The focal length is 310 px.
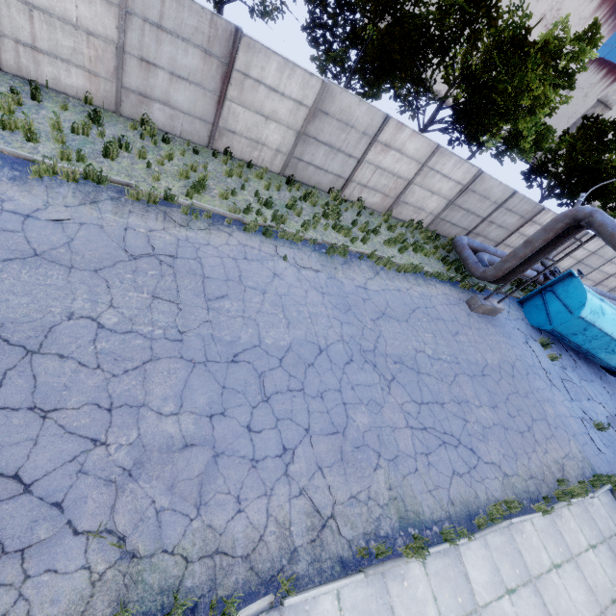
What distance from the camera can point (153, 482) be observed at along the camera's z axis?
473cm

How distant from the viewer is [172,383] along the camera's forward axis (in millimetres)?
5754

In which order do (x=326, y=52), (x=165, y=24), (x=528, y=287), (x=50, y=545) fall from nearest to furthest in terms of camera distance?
1. (x=50, y=545)
2. (x=165, y=24)
3. (x=326, y=52)
4. (x=528, y=287)

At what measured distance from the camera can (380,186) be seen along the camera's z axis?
14141 millimetres

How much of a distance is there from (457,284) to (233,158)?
11.3 m

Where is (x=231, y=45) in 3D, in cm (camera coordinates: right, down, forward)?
(-228, -782, 919)

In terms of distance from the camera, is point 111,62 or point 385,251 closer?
point 111,62

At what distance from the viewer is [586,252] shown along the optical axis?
21.8m

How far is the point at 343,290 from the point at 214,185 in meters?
5.49

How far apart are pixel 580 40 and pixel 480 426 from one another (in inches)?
813

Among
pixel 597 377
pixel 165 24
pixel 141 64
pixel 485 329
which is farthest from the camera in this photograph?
pixel 597 377

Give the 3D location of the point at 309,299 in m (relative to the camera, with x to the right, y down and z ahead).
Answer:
(0.04, -0.24, 8.98)

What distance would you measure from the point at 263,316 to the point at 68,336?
3.89 m

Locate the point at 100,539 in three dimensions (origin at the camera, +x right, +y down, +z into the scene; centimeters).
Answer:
(-277, 309, 411)

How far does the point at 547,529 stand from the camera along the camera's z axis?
7.93 meters

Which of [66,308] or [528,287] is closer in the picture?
[66,308]

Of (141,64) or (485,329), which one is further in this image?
(485,329)

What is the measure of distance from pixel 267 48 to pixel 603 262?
27.8 metres

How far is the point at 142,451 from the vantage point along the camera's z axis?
16.1 feet

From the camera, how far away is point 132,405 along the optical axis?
17.1ft

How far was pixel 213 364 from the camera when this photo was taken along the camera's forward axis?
6363mm

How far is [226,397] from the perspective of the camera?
608 centimetres

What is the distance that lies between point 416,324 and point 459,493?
518cm
